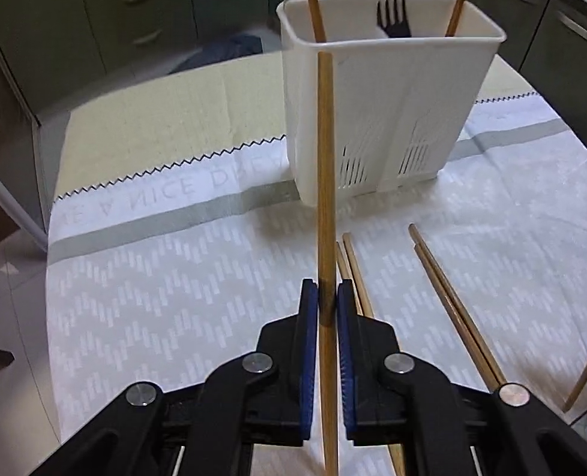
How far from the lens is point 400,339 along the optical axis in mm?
250

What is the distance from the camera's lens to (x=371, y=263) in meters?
0.28

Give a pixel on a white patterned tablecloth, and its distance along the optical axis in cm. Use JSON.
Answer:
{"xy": [183, 288], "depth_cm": 27.2}

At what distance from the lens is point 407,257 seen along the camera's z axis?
11.08 inches

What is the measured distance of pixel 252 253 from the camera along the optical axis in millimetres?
286

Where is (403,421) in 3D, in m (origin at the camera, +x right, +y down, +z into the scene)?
(0.022, 0.039, 0.068)

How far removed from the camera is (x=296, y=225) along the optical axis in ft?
0.97

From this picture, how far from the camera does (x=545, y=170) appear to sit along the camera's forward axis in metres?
0.32

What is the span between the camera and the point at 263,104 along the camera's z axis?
372 millimetres

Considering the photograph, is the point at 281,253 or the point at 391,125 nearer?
the point at 391,125

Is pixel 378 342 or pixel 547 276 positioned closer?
pixel 378 342

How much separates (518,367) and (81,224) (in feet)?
1.26

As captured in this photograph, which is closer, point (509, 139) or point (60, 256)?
point (60, 256)

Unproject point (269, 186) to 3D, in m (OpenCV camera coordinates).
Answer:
(-0.021, -0.044, 0.317)

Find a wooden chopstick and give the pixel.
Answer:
(325, 168)

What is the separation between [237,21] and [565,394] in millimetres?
1908

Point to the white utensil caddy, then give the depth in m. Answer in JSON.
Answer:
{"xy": [388, 120], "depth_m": 0.231}

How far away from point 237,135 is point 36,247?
1158 mm

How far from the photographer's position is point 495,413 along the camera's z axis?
0.210 feet

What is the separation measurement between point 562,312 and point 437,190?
0.527 ft
